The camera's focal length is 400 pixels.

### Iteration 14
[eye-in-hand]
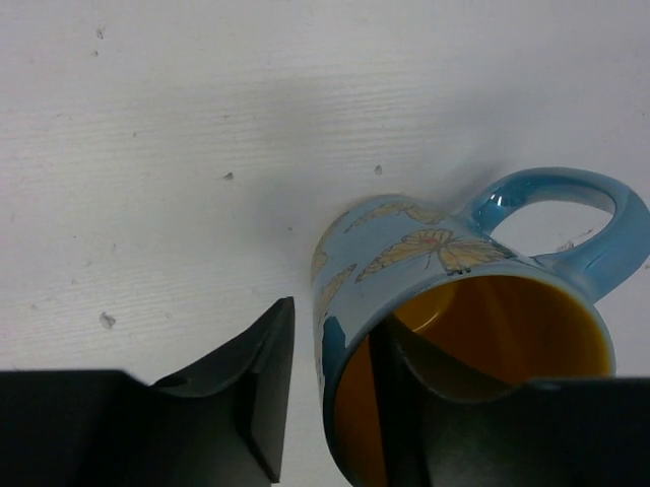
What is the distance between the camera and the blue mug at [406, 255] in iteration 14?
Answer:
12.7 cm.
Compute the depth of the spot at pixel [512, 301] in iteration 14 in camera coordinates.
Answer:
15.7 cm.

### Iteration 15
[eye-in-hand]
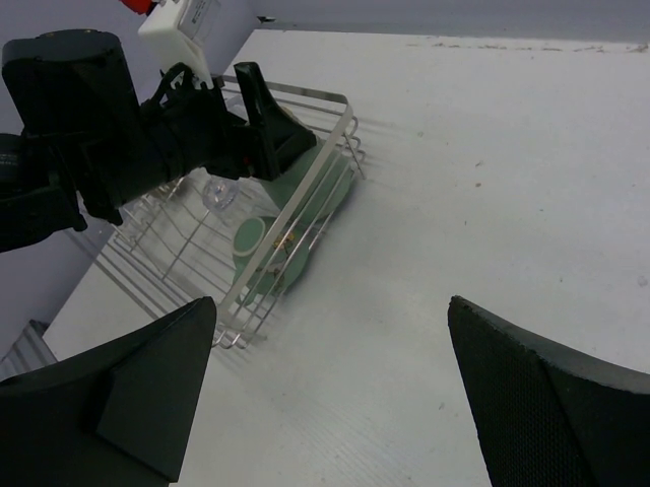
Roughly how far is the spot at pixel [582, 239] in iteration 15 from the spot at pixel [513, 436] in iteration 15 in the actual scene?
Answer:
32.7 cm.
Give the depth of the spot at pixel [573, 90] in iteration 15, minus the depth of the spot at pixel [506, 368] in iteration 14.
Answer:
26.5 cm.

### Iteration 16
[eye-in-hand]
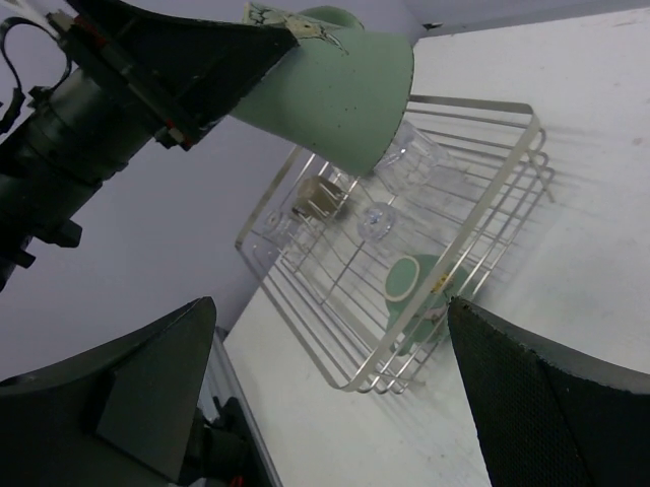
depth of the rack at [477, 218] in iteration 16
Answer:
33.9 cm.

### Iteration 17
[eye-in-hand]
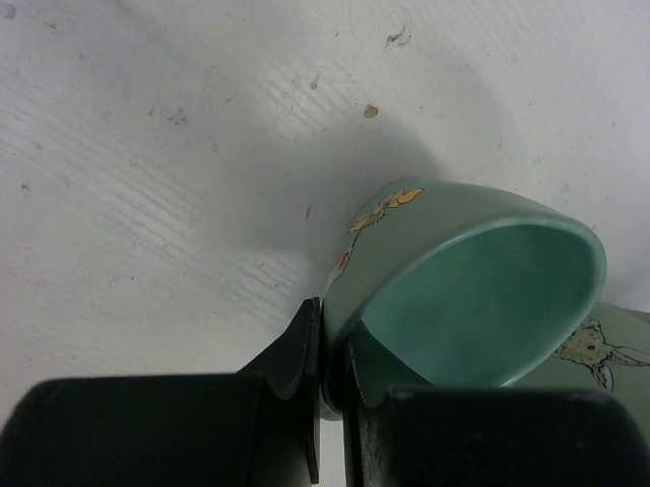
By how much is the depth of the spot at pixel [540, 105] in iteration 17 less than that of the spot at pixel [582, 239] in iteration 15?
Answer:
19.0 cm.
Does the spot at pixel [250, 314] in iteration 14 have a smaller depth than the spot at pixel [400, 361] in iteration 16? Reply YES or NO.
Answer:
YES.
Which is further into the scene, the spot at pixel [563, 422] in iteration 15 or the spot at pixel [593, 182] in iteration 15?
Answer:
The spot at pixel [593, 182] in iteration 15.
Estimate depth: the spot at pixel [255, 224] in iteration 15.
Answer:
43.8 cm.
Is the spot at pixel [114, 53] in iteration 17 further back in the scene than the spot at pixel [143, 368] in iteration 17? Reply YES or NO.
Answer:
NO.
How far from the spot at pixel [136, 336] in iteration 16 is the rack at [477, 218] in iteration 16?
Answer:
29.8 cm.
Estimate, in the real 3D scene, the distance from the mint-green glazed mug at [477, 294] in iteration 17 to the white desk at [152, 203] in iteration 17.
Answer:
13.0 cm.
